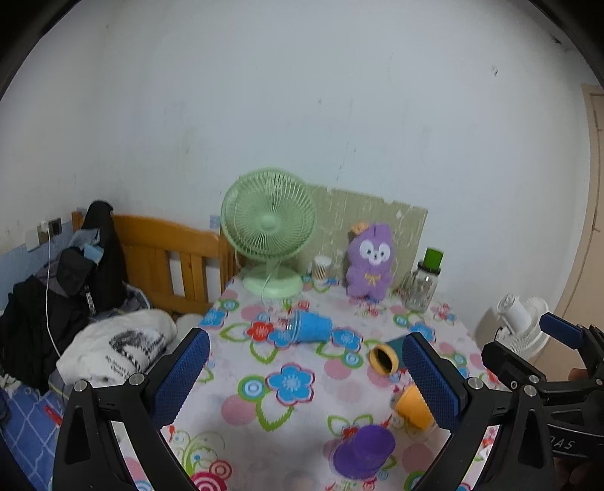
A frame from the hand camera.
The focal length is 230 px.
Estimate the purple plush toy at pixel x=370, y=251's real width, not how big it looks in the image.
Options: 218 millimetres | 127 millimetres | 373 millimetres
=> 127 millimetres
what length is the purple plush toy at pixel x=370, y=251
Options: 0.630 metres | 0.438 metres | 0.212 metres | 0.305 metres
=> 0.212 metres
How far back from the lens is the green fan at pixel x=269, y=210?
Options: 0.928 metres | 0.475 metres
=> 0.475 metres
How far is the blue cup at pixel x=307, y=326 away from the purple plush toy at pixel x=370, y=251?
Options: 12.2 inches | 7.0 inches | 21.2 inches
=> 12.2 inches
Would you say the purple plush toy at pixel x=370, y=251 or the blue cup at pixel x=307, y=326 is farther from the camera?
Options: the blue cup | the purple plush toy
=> the purple plush toy
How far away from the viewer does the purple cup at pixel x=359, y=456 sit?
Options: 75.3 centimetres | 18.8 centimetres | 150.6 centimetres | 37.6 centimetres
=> 18.8 centimetres
